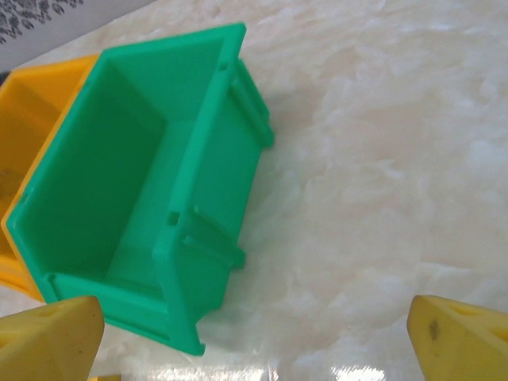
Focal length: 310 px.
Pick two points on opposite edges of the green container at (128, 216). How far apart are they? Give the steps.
Physical size ≈ 13.0 cm
Edges: (59, 131), (247, 200)
Size in the image = √((247 - 59)² + (200 - 131)²) = 200 px
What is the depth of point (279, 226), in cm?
20.4
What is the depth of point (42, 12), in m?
0.43
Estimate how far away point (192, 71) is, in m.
0.21
